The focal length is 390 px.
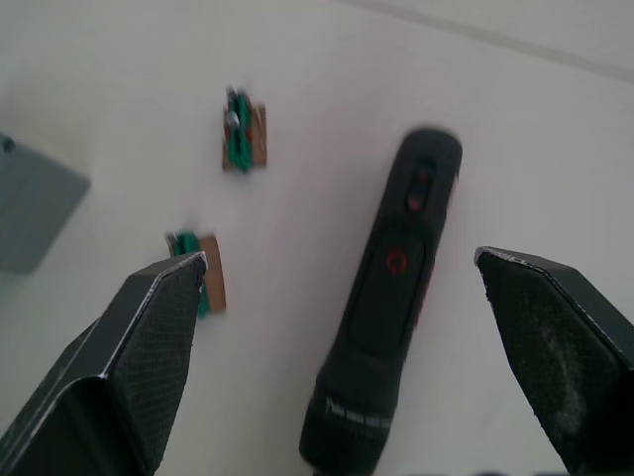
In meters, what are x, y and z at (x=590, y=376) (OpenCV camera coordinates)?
(0.045, 0.023, 0.062)

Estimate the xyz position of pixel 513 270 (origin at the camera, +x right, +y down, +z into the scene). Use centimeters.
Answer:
(4.3, 0.8, 8.5)

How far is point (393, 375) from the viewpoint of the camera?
16.6 cm

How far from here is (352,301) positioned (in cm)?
17.8

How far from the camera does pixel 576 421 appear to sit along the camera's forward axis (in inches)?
2.59

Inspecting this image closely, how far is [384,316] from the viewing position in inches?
6.72

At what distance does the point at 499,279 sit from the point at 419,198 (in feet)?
0.306

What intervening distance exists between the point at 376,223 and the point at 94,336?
0.143 meters

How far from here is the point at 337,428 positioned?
157 mm

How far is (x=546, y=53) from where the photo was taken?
233 mm

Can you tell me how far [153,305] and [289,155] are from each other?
0.598ft

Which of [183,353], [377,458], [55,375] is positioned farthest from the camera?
[377,458]

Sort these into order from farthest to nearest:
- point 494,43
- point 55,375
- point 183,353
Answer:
1. point 494,43
2. point 183,353
3. point 55,375

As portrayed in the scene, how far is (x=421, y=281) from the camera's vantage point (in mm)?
174

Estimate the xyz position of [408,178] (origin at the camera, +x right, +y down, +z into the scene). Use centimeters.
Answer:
(4.4, -2.6, 18.5)

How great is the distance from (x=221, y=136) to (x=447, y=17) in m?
0.167

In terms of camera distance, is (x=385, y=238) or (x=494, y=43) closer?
(x=385, y=238)

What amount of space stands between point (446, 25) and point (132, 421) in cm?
27.5

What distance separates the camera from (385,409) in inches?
6.35

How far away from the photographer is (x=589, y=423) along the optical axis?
0.063 metres

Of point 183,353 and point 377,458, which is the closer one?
point 183,353

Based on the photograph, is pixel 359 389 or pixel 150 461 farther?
pixel 359 389
